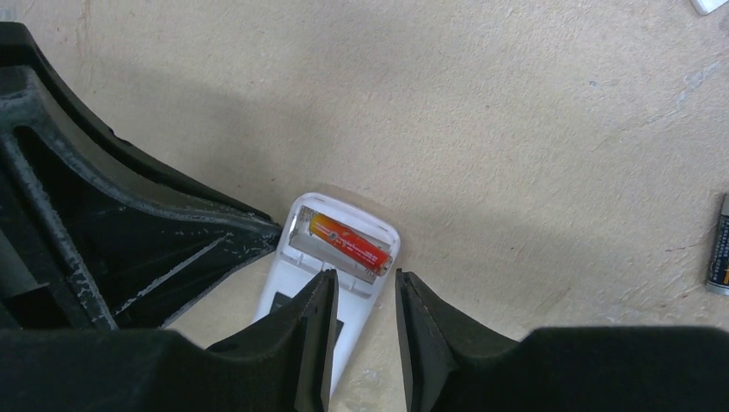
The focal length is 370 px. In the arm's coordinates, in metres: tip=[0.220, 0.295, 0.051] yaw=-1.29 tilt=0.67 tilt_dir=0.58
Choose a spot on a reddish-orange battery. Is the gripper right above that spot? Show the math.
Reddish-orange battery: at (335, 233)
Going straight down, the gripper lands at: (377, 261)
Gap right in the image ≈ -0.019 m
Gap up in the image ≈ 0.012 m
Image right, in the arm's axes = (cos(yaw), sin(yaw)) = (cos(-1.29), sin(-1.29)) = (0.277, -0.961)
Image up, in the arm's axes = (-sin(yaw), cos(yaw)) = (0.961, 0.277)
Move = gap right · image right + gap up · image up = -0.019 · (0.277, -0.961) + 0.012 · (0.961, 0.277) = (0.006, 0.022) m
Target = tip + move = (0.220, 0.295) + (0.006, 0.022) = (0.226, 0.317) m
Distance to move = √(0.006² + 0.022²) = 0.023 m
Lined up (within 0.02 m)? 0.023 ≥ 0.02, so no
